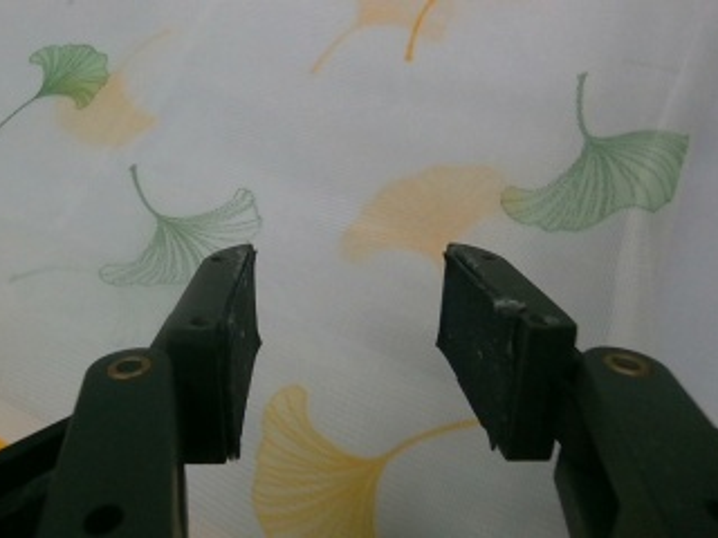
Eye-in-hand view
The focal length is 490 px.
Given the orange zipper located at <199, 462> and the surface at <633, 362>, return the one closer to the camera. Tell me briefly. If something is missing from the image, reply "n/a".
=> n/a
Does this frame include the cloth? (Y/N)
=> Y
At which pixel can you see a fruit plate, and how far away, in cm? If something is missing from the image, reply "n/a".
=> n/a
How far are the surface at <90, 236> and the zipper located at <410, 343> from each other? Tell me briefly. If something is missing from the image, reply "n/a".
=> n/a
